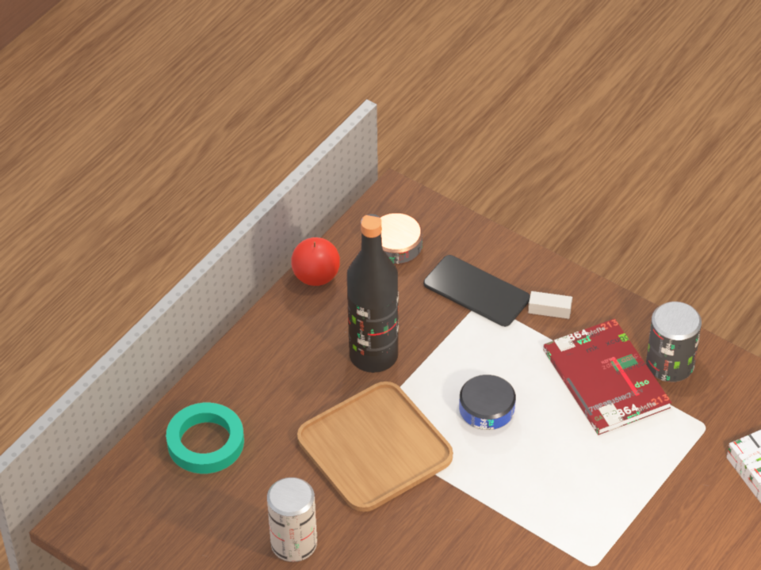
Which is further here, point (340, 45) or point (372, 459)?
point (340, 45)

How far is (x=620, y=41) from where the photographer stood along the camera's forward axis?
4.70m

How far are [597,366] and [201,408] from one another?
604 millimetres

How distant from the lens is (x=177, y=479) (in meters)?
3.15

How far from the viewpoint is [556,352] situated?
327.8cm

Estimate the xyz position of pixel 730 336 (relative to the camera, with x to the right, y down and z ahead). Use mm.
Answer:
(678, 99, 4146)

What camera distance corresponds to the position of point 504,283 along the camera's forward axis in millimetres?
3378

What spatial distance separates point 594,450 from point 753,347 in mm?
1042

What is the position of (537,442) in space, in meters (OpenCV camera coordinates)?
(0.234, 0.235, 3.183)

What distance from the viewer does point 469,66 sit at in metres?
4.65

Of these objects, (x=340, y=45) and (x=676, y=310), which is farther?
(x=340, y=45)

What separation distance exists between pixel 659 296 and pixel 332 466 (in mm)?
1252

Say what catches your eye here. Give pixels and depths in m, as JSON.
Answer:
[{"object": "can", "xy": [487, 401], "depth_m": 3.190}]

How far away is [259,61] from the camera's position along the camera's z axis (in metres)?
4.66

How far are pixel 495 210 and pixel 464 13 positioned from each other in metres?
0.60

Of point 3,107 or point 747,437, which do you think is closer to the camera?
point 747,437

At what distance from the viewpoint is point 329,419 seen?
3211 mm

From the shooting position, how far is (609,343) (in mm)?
3288
